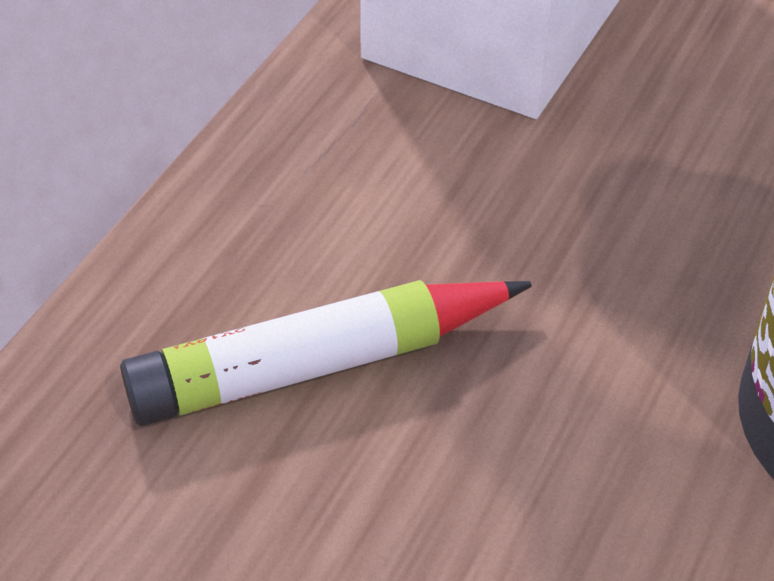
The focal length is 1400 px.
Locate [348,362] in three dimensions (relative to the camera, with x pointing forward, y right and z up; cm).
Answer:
(32.3, -0.9, -1.7)

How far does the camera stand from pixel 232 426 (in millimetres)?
319

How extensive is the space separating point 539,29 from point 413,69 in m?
0.046

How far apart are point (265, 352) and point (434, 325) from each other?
0.131ft

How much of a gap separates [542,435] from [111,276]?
0.375 feet

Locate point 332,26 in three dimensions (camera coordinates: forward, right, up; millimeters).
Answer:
(416, -16, 78)

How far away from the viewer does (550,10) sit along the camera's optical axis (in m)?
0.361

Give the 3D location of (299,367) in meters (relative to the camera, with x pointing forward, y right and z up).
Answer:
(0.318, -0.020, -0.017)

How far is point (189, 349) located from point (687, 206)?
5.46 inches

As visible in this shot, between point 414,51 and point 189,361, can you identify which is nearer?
point 189,361

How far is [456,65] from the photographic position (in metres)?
0.389

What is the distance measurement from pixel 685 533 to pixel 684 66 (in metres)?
0.158

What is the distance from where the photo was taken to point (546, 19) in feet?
1.191

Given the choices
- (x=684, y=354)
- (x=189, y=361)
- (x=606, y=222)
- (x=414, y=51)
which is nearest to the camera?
(x=189, y=361)

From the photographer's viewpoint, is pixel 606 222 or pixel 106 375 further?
pixel 606 222

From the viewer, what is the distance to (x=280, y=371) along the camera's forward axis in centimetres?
31.7

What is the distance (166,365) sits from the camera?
312 mm

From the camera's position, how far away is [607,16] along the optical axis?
0.418 metres

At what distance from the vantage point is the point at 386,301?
32.4cm

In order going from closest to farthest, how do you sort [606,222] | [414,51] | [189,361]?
[189,361]
[606,222]
[414,51]

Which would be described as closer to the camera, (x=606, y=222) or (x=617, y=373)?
(x=617, y=373)

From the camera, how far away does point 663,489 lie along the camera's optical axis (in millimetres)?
309

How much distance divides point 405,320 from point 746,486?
85mm
